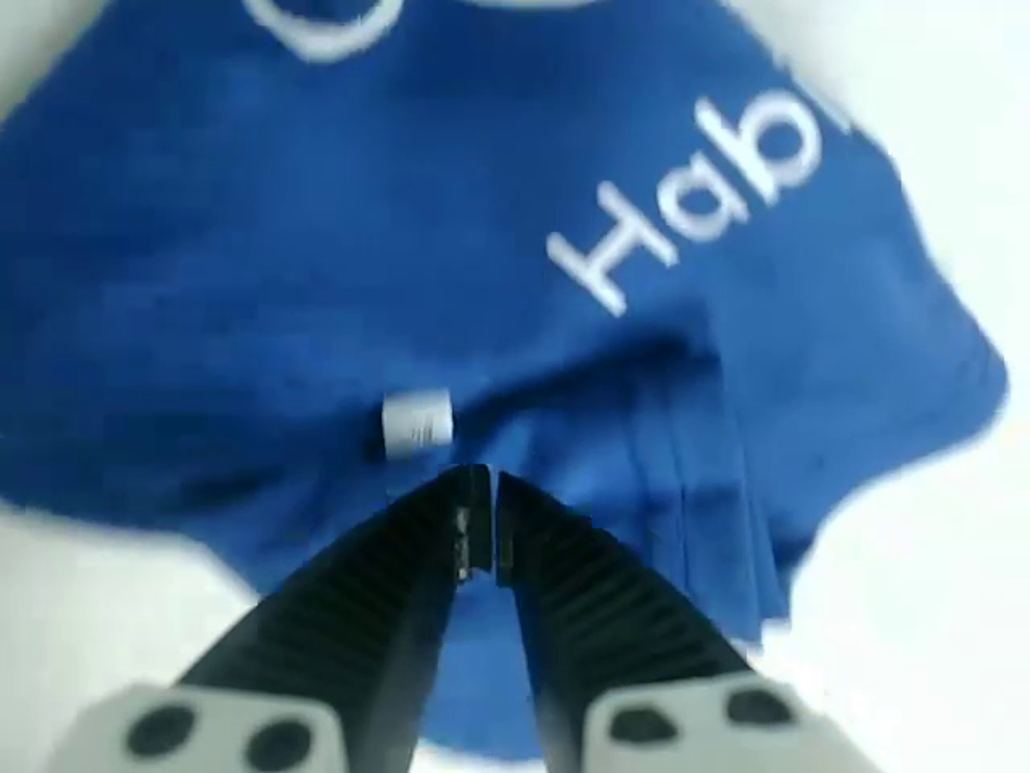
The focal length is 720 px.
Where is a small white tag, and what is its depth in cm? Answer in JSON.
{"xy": [419, 422], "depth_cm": 14.9}
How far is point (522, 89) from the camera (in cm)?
12.9
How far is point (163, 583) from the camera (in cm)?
17.3
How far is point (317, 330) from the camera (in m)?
0.142
